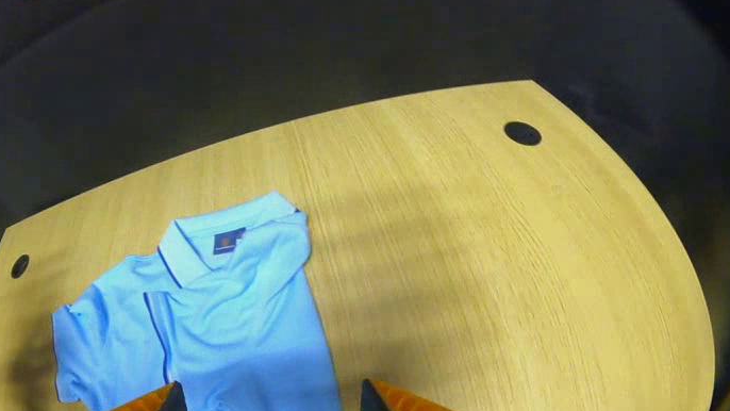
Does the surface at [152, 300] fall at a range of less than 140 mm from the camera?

No.

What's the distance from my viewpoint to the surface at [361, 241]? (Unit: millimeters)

~348 mm.

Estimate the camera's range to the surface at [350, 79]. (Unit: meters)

~0.459 m.

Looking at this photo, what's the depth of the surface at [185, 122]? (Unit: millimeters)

~433 mm.

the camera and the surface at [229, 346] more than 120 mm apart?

Yes.

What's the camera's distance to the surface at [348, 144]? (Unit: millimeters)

~459 mm.

